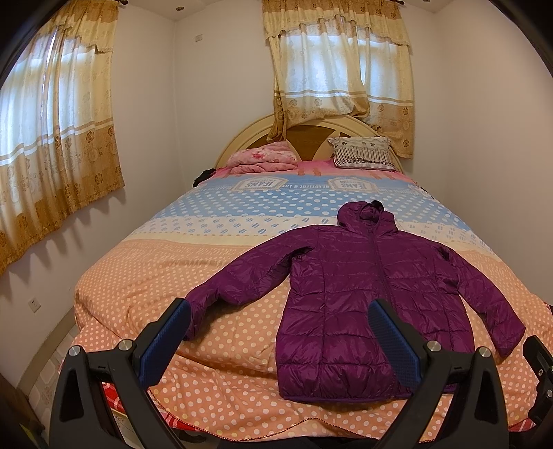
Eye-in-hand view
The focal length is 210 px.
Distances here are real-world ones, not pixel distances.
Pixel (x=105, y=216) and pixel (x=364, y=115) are 235.0 centimeters apart.
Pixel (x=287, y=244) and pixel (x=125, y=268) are 51.6 centimeters apart.
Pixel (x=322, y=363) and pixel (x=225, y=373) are 18.1 centimeters apart.
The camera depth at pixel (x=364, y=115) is 158.9 centimeters.
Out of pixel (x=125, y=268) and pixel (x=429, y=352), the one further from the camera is pixel (x=125, y=268).
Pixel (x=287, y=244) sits 58.3 centimeters from the camera.
